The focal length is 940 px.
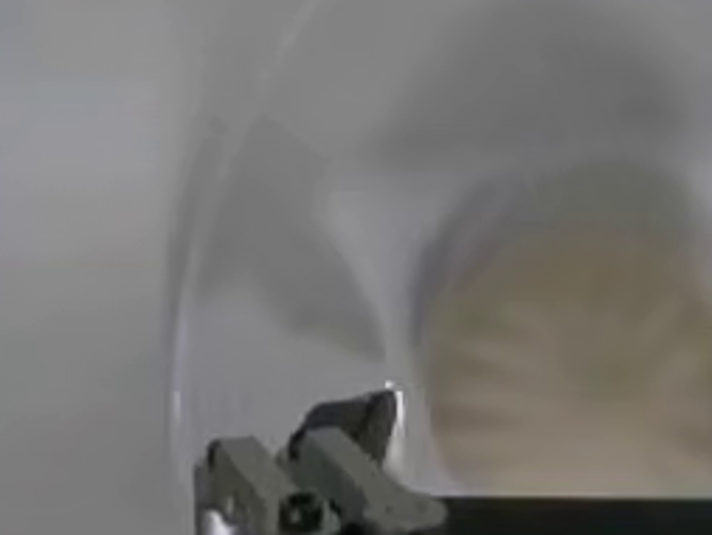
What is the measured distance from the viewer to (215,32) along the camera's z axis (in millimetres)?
252

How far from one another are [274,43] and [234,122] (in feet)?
0.076

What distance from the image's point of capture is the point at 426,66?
0.787 feet

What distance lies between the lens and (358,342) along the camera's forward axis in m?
0.249

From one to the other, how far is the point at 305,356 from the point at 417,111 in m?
0.069

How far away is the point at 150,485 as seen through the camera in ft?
0.863

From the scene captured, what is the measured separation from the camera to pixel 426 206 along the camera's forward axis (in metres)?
0.246

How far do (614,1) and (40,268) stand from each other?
0.165 meters

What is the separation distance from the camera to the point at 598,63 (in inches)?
9.46

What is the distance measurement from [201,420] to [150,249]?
0.152 ft

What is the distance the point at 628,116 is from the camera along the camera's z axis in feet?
0.794

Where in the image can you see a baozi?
(583,353)

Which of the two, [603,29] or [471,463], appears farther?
[471,463]

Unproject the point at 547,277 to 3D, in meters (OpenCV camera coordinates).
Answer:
(0.054, 0.003, 0.258)

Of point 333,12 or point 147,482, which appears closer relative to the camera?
point 333,12

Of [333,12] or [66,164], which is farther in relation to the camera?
[66,164]

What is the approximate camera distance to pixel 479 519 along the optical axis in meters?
0.162

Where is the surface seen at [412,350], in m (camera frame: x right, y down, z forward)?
(0.016, 0.022, 0.256)
